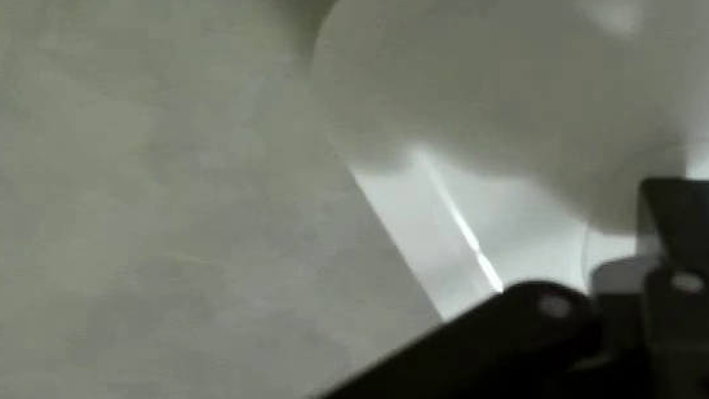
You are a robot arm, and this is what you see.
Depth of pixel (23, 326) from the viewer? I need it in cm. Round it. Its depth is about 43 centimeters.
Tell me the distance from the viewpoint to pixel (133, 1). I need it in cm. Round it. Roughly 35 centimeters.
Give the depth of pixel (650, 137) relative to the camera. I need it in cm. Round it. Roughly 17 centimeters from the viewpoint.
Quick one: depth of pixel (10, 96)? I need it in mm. Approximately 379 millimeters.
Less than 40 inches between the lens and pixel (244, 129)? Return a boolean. true
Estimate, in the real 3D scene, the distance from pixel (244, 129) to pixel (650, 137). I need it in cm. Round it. approx 22 centimeters
